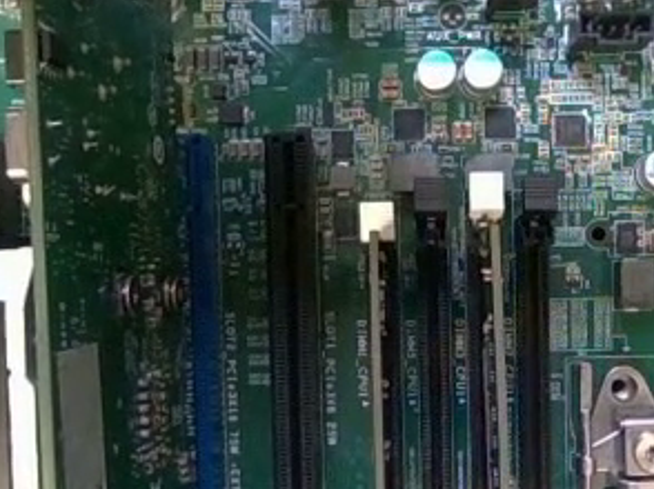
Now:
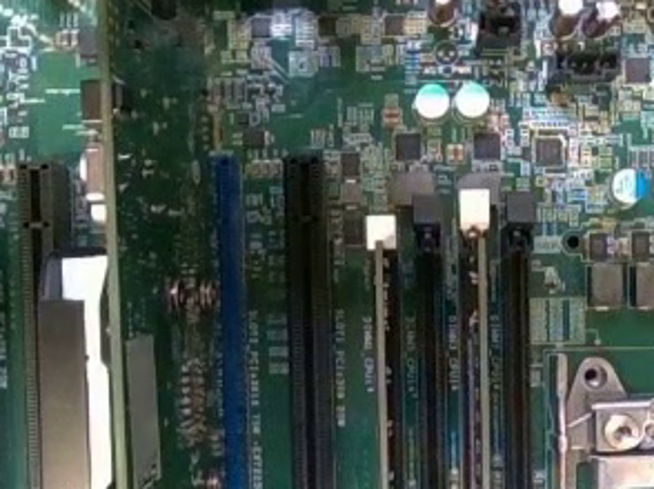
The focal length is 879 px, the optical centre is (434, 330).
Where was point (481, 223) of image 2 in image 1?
[494, 211]
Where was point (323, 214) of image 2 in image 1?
[311, 202]
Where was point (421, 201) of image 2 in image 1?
[423, 185]
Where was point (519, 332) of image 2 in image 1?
[537, 337]
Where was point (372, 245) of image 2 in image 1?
[366, 237]
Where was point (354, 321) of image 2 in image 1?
[347, 324]
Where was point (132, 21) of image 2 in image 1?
out of view
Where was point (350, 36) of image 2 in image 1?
out of view
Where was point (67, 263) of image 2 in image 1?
out of view
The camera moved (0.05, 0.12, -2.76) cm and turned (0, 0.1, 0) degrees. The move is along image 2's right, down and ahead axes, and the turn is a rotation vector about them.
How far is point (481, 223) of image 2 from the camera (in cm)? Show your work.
In image 1: (494, 211)
Lens distortion: small
Corrected for the turn = (494, 211) rotated by (0, -0.1, 0) degrees = (492, 211)
Shift in y = 211 - 223 = -12 px
Pixels from centre = 211 - 330 = -119 px
Depth = (focal length * move down - pixels from centre * move ahead) / shift = (879 * 0.12 - (-119) * (-2.76)) / (-12) = (105.48 - 328.44) / (-12) = -222.96 / (-12) = 18.6 cm
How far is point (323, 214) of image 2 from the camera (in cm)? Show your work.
In image 1: (311, 202)
Lens distortion: small
Corrected for the turn = (311, 202) rotated by (0, -0.1, 0) degrees = (309, 202)
Shift in x = 309 - 323 = -14 px
Pixels from centre = 309 - 434 = -125 px
Depth = (focal length * move right - pixels from centre * move ahead) / shift = (879 * 0.05 - (-125) * (-2.76)) / (-14) = (43.95 - 345) / (-14) = -301.05 / (-14) = 21.5 cm
